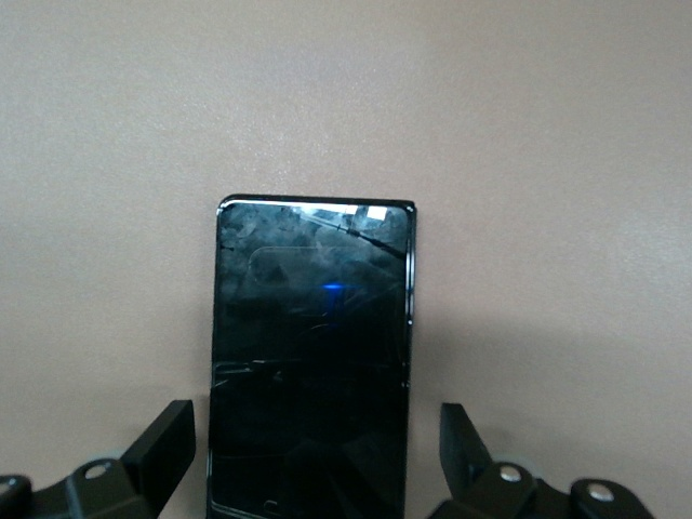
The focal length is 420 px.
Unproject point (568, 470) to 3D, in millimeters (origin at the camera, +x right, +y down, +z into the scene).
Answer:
(87, 83, 164)

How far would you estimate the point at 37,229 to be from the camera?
0.158 metres

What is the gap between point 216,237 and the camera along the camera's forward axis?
15.2 cm

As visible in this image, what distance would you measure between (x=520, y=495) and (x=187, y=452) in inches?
4.22

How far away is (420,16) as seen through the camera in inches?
6.30

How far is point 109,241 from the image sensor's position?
15.9 centimetres

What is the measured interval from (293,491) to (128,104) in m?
0.158

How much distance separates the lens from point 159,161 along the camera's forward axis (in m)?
0.159

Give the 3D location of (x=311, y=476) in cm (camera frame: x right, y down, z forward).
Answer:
(-1.3, 7.8, 15.2)

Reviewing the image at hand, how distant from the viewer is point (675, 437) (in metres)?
0.164

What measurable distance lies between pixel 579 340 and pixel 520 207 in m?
0.057

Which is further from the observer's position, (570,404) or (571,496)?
(570,404)

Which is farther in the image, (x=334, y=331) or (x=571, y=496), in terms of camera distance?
(x=334, y=331)

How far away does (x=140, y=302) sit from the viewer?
0.159 metres

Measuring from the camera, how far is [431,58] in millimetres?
160

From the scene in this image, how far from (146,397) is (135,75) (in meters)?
0.124
